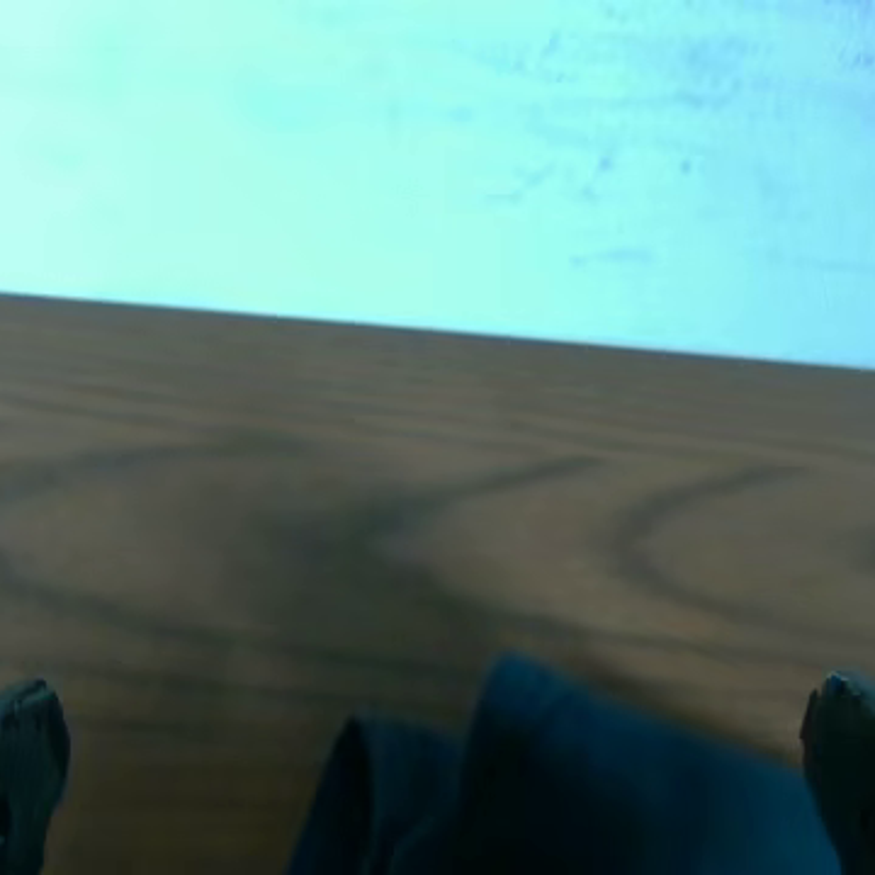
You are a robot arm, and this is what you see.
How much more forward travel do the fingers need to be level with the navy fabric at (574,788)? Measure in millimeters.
72
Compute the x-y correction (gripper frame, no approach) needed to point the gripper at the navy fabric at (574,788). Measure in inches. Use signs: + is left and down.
[-1.4, 3.9]
